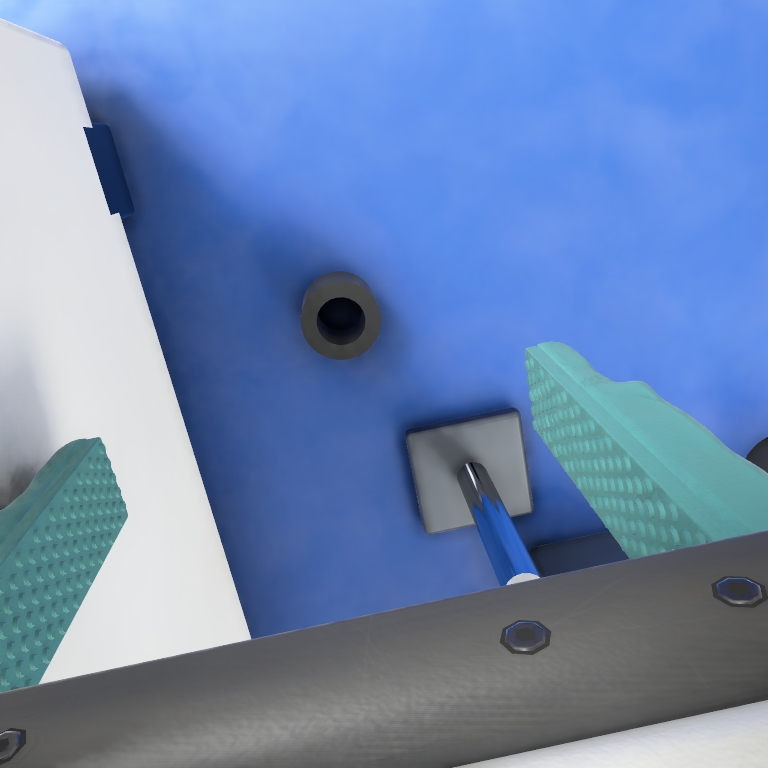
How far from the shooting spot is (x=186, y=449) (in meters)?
0.320

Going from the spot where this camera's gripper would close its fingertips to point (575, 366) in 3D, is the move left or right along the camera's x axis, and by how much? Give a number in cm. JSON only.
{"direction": "right", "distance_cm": 6.0}

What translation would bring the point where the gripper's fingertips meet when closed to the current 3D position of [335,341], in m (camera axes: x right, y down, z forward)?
(-0.006, -0.032, 0.137)

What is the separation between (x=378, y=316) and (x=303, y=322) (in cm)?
3.4

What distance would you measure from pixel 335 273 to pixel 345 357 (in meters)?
0.041

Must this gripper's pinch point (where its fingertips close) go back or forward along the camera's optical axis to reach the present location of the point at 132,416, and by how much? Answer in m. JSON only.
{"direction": "forward", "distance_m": 0.075}

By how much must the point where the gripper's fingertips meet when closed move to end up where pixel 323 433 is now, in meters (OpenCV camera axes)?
(-0.015, 0.013, 0.175)

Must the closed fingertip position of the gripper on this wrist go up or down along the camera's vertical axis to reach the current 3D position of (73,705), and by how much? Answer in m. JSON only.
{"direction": "down", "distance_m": 0.019}

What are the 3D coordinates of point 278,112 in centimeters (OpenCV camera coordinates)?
(-4.7, -12.0, 31.0)

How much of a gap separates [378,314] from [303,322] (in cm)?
3.4

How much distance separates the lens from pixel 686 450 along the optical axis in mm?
115

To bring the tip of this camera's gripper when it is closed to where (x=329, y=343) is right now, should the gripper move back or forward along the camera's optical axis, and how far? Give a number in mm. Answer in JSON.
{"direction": "forward", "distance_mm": 132}

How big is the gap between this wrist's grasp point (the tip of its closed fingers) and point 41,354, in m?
0.084

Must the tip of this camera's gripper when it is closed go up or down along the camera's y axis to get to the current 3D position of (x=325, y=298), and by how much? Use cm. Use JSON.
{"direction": "up", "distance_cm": 5.1}

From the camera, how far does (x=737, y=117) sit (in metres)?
0.327

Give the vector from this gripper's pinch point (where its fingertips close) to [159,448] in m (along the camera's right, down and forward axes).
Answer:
(-0.074, 0.013, 0.098)

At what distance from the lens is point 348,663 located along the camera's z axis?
6.8 centimetres

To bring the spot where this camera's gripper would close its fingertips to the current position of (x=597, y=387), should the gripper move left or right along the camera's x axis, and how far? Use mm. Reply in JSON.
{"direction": "right", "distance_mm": 60}

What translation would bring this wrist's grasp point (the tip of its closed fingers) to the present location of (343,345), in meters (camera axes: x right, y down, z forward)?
(-0.002, -0.030, 0.133)

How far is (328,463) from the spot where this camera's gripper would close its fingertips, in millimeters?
184
